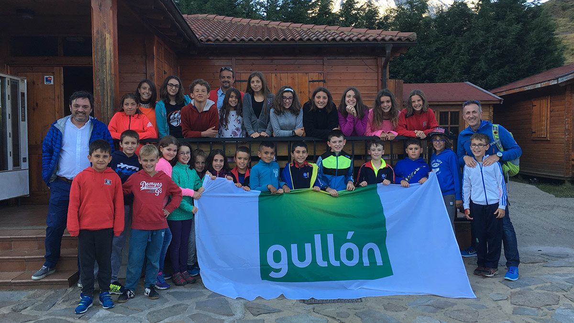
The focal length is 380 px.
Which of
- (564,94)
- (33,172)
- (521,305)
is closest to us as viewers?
(521,305)

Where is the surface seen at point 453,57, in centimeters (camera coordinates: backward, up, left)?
(-2236, 611, -976)

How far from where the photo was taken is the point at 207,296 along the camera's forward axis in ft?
12.1

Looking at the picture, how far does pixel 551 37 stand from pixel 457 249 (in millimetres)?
23216

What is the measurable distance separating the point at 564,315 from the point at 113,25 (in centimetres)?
569

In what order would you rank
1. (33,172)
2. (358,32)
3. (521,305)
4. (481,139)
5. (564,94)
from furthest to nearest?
(564,94), (358,32), (33,172), (481,139), (521,305)

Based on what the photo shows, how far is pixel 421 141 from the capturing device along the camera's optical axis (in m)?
4.73

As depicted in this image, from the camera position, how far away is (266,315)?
3250 mm

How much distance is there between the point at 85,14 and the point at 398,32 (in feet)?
22.4

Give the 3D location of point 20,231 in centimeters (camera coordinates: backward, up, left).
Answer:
(-456, -83, 318)

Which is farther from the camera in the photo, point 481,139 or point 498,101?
point 498,101

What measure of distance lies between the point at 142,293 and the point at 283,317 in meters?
1.49

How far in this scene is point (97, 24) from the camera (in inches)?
185

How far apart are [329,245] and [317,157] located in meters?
1.46

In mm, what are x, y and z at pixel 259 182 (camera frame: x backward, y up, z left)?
(-4207, -227, 298)

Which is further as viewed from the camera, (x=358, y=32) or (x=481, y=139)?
(x=358, y=32)

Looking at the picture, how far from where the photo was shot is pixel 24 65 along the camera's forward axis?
6770mm

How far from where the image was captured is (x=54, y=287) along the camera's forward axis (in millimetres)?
3859

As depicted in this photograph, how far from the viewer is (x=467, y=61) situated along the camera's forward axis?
21.8 meters

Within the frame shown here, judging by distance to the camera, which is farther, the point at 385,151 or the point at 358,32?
the point at 358,32

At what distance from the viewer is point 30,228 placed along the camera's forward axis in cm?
464

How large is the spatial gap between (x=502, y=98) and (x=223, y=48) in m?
13.5

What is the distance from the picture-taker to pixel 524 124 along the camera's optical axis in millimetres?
15781
